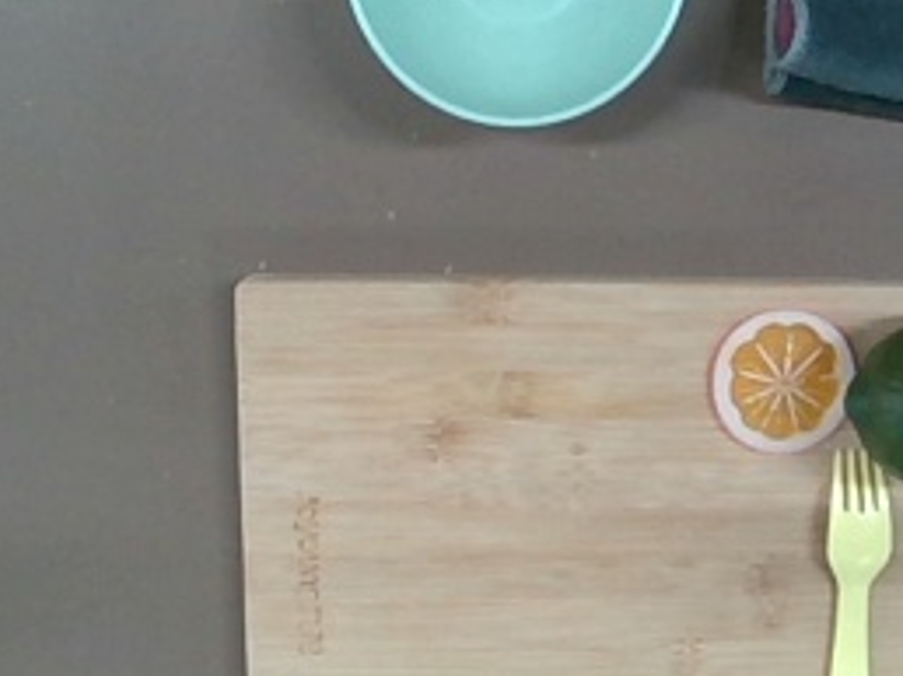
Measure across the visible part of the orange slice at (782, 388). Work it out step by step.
Actual size ≈ 5.5 cm
Endpoints: (782, 313), (782, 450)
Size in pixels = 450 − 313 = 137 px
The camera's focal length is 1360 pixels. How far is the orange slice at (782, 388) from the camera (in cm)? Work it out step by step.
Distance = focal length × actual size / size in pixels = 1360 × 5.5 / 137 = 54.6 cm
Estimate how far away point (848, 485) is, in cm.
54.3
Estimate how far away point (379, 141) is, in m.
0.533
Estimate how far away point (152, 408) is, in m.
0.550
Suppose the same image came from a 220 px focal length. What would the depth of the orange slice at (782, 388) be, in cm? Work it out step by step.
Distance = focal length × actual size / size in pixels = 220 × 5.5 / 137 = 8.8 cm
